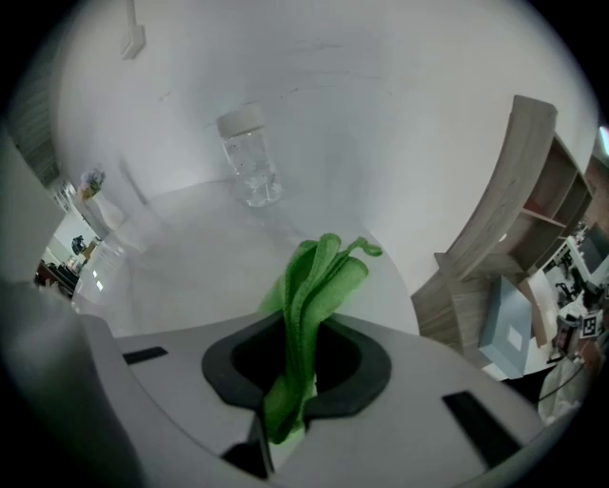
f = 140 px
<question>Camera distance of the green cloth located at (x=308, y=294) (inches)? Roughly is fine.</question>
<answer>Around 4 in.</answer>
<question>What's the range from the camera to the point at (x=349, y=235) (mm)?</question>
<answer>I'd say 173 mm.</answer>
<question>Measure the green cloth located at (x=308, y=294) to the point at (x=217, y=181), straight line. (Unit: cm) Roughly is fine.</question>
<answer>About 46 cm apart.</answer>
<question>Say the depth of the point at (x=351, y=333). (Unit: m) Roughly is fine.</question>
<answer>0.07 m from the camera.</answer>
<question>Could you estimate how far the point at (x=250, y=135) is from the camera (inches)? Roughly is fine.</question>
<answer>Roughly 6 in from the viewpoint.</answer>
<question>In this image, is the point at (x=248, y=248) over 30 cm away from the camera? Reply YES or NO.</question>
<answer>NO</answer>
